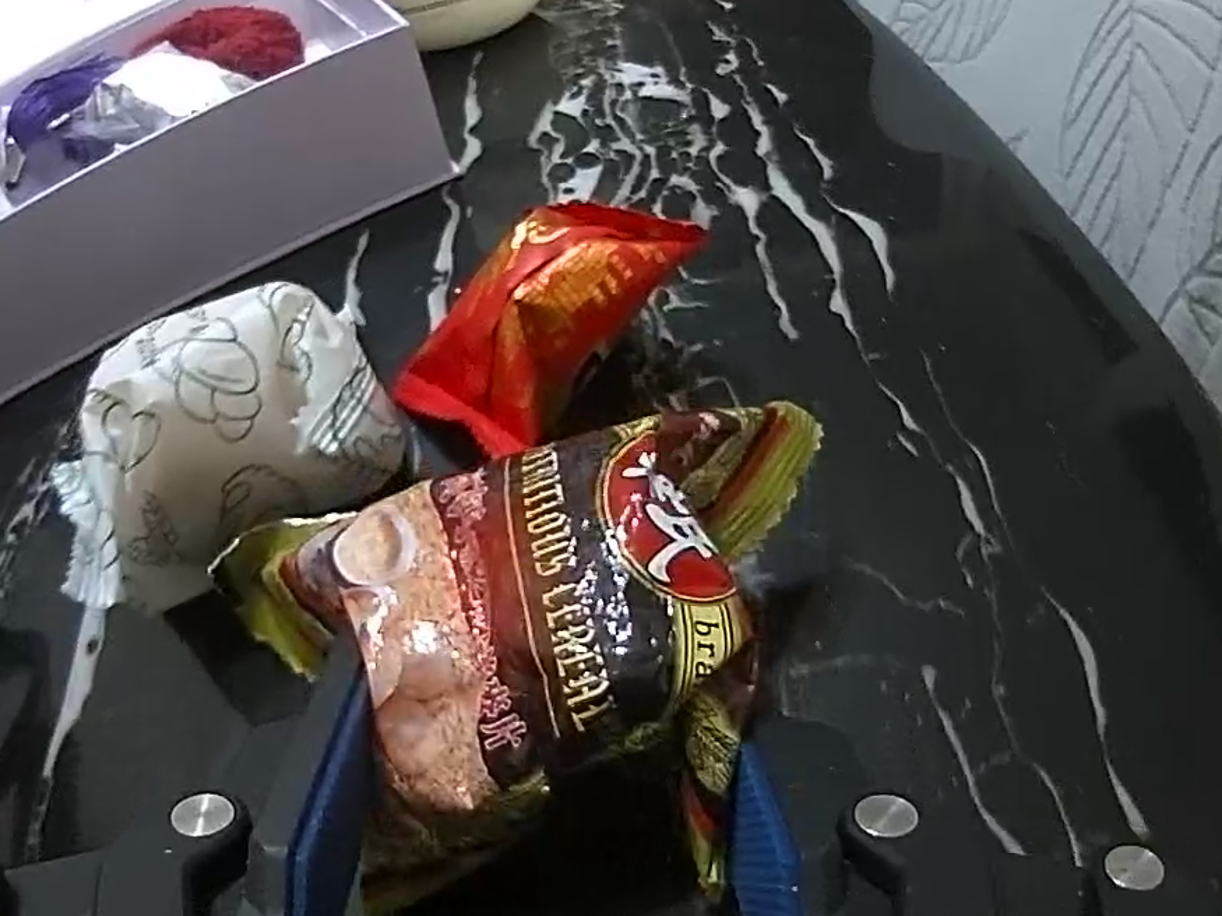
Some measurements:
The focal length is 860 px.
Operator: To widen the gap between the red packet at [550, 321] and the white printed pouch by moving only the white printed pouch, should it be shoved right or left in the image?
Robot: left
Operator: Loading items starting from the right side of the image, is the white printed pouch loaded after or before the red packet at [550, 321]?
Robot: after
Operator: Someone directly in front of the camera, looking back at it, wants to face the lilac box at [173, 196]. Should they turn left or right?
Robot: right
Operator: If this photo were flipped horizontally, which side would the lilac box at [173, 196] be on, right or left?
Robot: right
